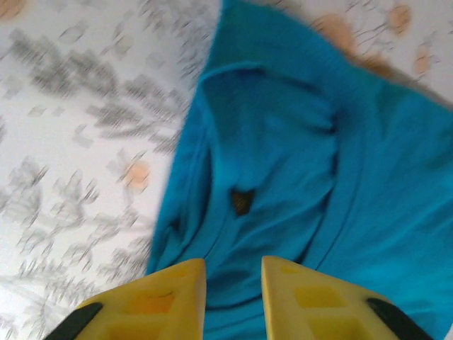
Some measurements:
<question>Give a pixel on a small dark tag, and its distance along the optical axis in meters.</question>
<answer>(241, 202), 0.159 m</answer>
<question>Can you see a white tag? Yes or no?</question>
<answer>No.</answer>
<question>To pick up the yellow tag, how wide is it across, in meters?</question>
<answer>I can't see the yellow tag here.</answer>
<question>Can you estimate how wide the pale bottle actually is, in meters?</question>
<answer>I can't answer that: there isn't a pale bottle in the photo.</answer>
